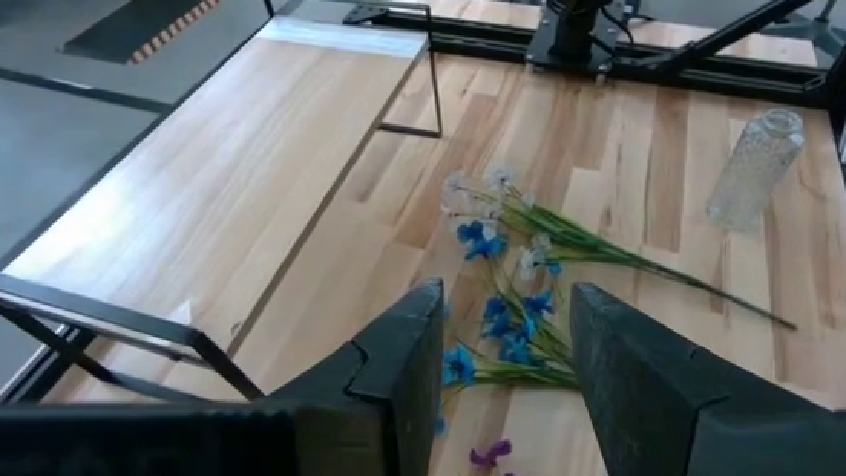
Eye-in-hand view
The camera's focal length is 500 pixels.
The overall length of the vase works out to 137 millimeters.
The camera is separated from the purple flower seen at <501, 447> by 388 millimeters.
